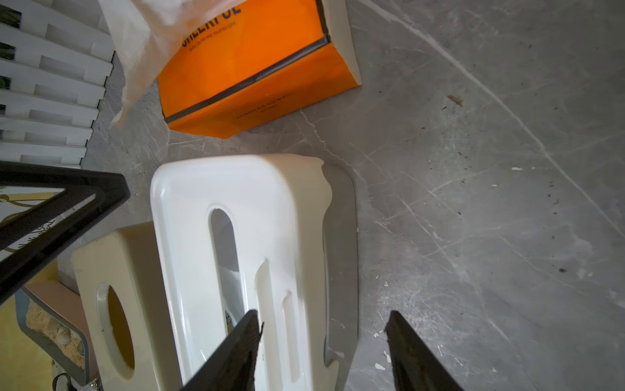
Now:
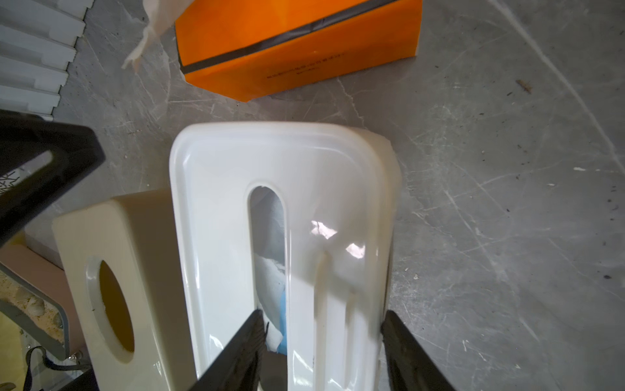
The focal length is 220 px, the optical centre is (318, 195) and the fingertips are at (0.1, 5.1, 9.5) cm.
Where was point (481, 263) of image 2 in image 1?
[444, 266]
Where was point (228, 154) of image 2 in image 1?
[191, 184]
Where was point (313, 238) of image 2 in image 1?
[255, 249]
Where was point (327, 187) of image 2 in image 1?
[259, 204]
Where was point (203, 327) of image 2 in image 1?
[185, 337]
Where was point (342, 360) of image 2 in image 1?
[287, 357]
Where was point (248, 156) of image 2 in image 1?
[204, 184]
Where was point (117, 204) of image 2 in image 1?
[119, 234]
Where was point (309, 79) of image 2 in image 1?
[276, 114]
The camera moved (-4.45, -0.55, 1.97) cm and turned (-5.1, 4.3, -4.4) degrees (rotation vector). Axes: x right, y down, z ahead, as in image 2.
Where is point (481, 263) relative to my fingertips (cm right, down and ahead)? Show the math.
Same point in image 1: (444, 266)
Lens distortion: small
Corrected for the turn = (444, 266) rotated by (5.1, -4.3, 4.4) degrees = (415, 251)
Parallax in x = 415 - 481 = -66 px
Pixels from centre = 415 - 318 = 97 px
Depth = (focal length * move right - pixels from centre * move ahead) / parallax = (220 * (-4.45) - 97 * 1.97) / (-66) = (-979 - 191.09) / (-66) = -1170.09 / (-66) = 17.7 cm
Right of the camera ≈ 13.1 cm
Down from the camera ≈ 5.1 cm
From the fingertips = (right, down, depth) - fingertips = (13.1, 5.1, 17.7) - (0.1, 5.1, 9.5) = (13.0, 0.0, 8.2) cm
Between the fingers? no
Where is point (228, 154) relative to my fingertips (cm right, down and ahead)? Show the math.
Same point in image 1: (191, 184)
Lens distortion: small
Corrected for the turn = (191, 184) rotated by (5.1, -4.3, 4.4) degrees = (168, 152)
Parallax in x = 168 - 228 = -60 px
Pixels from centre = 168 - 318 = -150 px
Depth = (focal length * move right - pixels from centre * move ahead) / parallax = (220 * (-4.45) - (-150) * 1.97) / (-60) = (-979 - (-295.5)) / (-60) = -683.5 / (-60) = 11.4 cm
Right of the camera = (x - centre x) * depth / focal length = (228 - 318) * 11.4 / 220 = -4.7 cm
Down from the camera = (y - centre y) * depth / focal length = (154 - 195) * 11.4 / 220 = -2.1 cm
From the fingertips = (right, down, depth) - fingertips = (-4.7, -2.1, 11.4) - (0.1, 5.1, 9.5) = (-4.8, -7.2, 1.9) cm
Between the fingers? no
